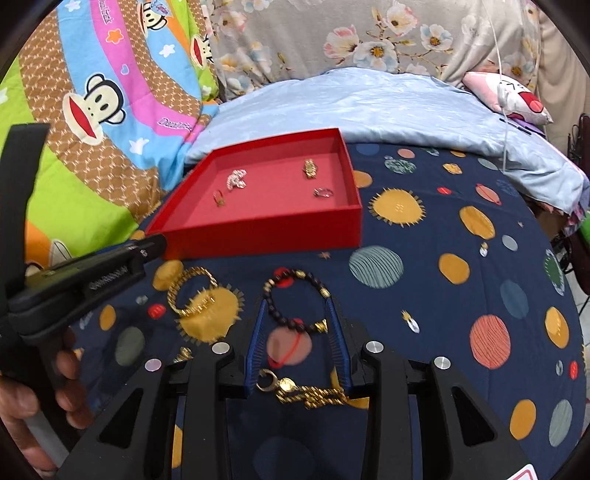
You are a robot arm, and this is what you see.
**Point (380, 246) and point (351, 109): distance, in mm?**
439 mm

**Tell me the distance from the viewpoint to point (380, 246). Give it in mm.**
218 mm

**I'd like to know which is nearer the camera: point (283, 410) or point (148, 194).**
point (283, 410)

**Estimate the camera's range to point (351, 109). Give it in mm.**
483 mm

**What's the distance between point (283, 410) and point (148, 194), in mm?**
458 mm

